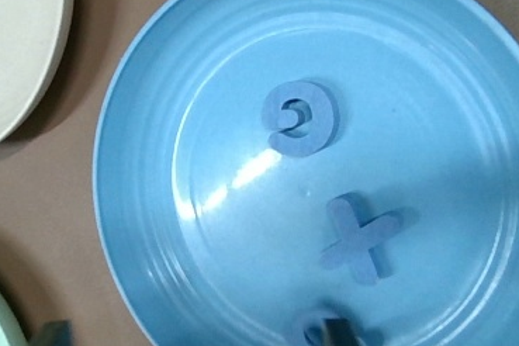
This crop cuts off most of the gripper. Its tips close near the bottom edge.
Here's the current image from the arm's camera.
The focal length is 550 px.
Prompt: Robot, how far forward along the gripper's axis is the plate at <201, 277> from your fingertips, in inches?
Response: About 3.7 in, forward only.

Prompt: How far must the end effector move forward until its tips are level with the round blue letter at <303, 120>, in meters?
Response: Approximately 0.069 m.

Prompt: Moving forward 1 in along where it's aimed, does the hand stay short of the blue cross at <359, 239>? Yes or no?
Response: yes

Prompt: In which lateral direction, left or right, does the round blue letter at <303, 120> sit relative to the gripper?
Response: The answer is right.

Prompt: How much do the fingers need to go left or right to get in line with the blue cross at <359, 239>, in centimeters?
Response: Roughly 6.1 cm right for the blue cross at <359, 239>.

